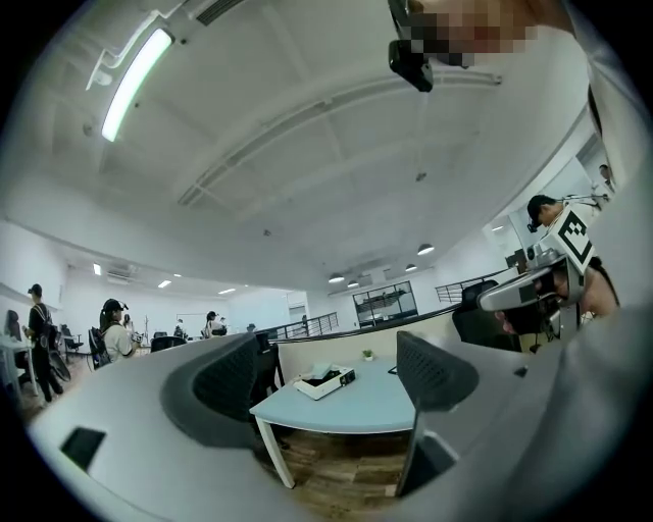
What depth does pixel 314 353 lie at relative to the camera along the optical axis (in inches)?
53.98

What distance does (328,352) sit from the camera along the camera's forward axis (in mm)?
1335

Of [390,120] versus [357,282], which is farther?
[357,282]

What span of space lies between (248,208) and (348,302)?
641.6cm

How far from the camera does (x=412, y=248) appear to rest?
20.128 ft

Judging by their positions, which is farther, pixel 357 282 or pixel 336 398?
pixel 357 282

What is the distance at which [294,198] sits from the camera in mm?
3129

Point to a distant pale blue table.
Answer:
(357,402)

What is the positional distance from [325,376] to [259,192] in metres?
3.12

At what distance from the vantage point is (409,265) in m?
6.87

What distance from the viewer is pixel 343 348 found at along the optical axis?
4.260ft

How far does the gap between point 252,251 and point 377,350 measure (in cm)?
351.5

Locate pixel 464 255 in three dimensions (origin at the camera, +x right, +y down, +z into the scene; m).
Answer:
(4.908, -0.127, 4.511)

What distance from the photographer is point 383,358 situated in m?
1.14

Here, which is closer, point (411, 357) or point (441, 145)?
point (411, 357)

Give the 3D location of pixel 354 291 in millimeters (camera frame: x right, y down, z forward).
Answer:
(1330, 1670, 7807)

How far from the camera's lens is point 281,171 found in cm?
244.7

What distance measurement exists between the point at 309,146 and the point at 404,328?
274.2 centimetres
